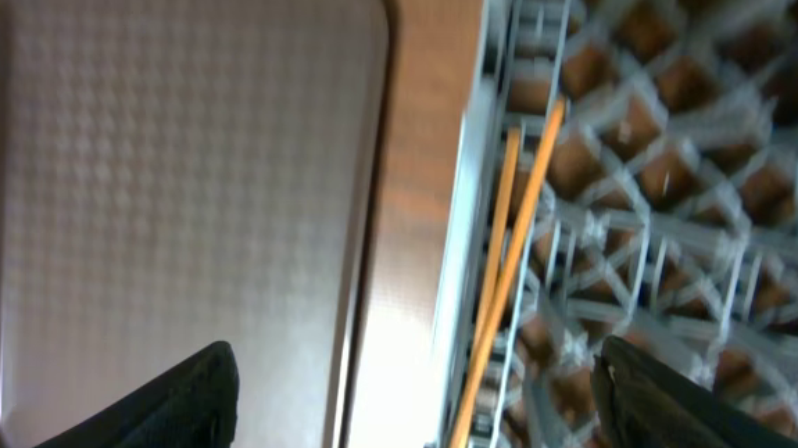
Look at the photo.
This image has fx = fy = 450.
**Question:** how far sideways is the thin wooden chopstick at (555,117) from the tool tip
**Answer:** 8.3 cm right

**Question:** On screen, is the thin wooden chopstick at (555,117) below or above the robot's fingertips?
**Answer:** above

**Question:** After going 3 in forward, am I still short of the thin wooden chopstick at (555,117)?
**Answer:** yes

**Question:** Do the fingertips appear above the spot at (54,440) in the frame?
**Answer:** yes

